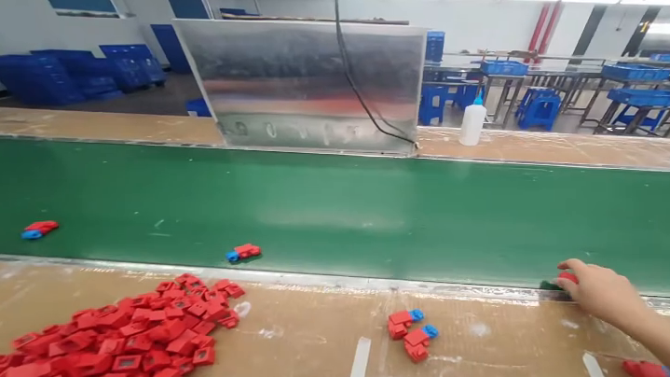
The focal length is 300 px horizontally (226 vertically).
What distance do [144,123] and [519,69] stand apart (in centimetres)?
304.3

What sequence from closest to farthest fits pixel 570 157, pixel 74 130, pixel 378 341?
1. pixel 378 341
2. pixel 570 157
3. pixel 74 130

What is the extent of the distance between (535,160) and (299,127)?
0.733 meters

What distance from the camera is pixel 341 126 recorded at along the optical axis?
942 millimetres

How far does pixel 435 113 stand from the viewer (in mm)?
3650

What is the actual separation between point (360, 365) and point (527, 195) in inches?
27.66

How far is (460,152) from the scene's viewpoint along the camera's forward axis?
947 millimetres

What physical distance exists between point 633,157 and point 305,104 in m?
1.055

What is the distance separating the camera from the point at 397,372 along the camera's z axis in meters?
0.286

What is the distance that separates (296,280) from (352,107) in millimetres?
660

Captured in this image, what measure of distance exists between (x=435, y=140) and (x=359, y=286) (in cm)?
81.2

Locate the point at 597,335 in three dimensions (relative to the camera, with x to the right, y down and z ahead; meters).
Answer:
(0.340, 0.248, 0.296)

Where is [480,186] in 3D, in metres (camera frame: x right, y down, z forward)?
(0.410, -0.009, 0.794)

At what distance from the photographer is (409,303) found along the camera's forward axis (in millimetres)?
379

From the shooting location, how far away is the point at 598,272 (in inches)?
12.47

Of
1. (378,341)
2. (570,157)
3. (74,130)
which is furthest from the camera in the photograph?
(74,130)

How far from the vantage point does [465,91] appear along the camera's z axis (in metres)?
4.432

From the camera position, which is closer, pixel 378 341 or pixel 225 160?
pixel 378 341

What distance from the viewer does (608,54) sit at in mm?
7744

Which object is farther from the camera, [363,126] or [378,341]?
[363,126]

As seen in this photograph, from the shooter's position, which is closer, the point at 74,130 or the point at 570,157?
the point at 570,157

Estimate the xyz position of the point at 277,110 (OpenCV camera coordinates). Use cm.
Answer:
(-14.9, -28.1, 95.5)

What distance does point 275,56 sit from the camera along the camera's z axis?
85.3cm
